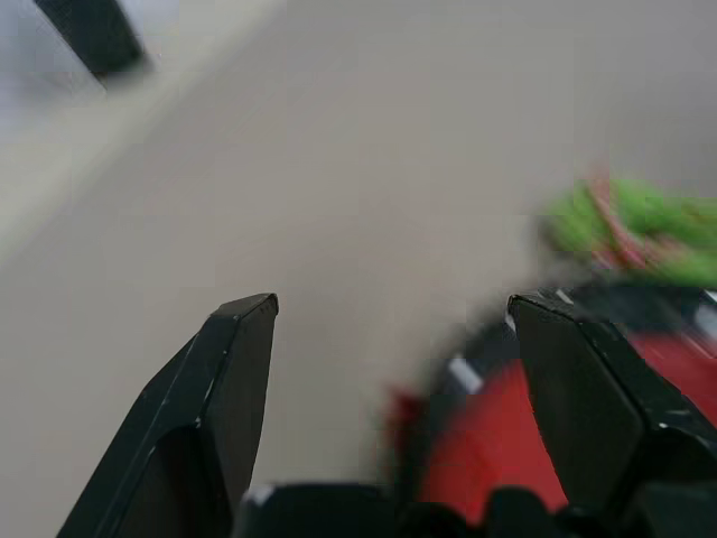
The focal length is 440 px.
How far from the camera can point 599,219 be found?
0.215m

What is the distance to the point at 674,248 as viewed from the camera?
0.653 feet

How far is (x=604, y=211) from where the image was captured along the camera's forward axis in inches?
8.45

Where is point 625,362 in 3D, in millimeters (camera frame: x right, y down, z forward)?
(42, 14, 69)

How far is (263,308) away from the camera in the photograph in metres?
0.092

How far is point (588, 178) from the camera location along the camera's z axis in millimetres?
232

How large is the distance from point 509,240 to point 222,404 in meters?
0.182

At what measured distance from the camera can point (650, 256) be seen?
197 mm

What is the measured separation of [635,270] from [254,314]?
0.589 ft

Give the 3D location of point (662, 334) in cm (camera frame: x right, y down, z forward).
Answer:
(11.7, 2.5, 16.7)

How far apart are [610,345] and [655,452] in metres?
0.017

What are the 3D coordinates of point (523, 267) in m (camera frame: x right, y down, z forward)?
(0.078, -0.002, 0.208)

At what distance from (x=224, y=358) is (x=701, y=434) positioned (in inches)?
2.68

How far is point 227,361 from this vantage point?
0.069 m

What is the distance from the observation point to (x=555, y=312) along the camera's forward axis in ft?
0.276

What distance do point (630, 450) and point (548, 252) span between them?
16.1cm

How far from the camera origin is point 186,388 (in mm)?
64
